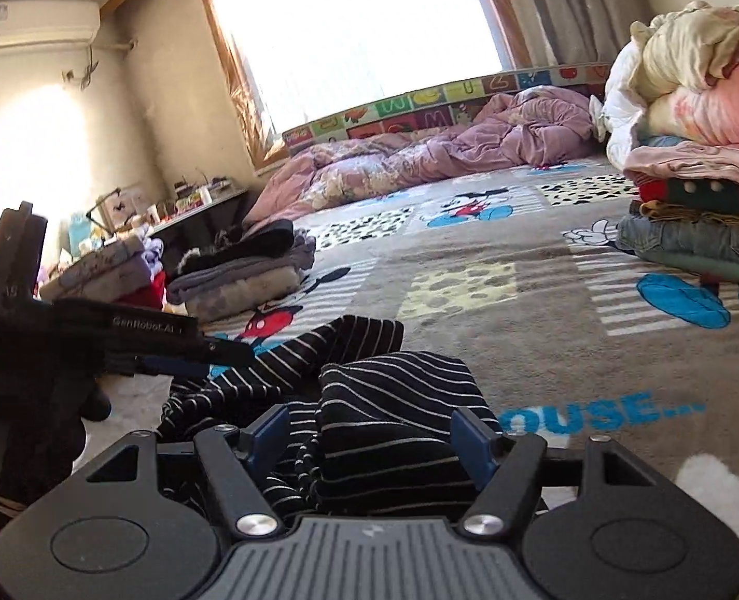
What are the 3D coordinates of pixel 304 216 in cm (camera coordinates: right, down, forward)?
(-26.2, -33.9, 153.5)

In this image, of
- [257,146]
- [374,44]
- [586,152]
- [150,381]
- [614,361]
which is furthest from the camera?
[257,146]

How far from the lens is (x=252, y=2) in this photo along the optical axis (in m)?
1.657

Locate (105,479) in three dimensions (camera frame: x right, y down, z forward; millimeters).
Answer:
(-59, 39, 64)

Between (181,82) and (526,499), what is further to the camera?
(181,82)

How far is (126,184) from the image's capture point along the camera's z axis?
78.11 inches

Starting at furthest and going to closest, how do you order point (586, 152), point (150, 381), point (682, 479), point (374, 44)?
point (374, 44) > point (586, 152) > point (150, 381) > point (682, 479)

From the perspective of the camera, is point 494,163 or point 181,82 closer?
point 494,163

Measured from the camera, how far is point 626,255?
16.74 inches

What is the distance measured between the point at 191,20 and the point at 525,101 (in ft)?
6.477

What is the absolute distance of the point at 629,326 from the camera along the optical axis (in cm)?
29.2

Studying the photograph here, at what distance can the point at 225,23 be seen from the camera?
1.712 meters

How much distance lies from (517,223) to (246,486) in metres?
0.680

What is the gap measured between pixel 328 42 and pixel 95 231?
61.91 inches

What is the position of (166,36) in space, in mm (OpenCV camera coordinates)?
(-1287, -1717, 1791)

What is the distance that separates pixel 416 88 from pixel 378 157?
0.490 metres

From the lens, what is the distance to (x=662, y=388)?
0.213m

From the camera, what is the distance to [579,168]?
102.9 cm

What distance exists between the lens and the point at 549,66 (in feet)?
4.649

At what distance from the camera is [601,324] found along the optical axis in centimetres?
30.9

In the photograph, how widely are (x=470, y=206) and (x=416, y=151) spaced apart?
2.425 feet

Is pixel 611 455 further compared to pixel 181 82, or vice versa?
pixel 181 82

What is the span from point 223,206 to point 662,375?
2266 millimetres
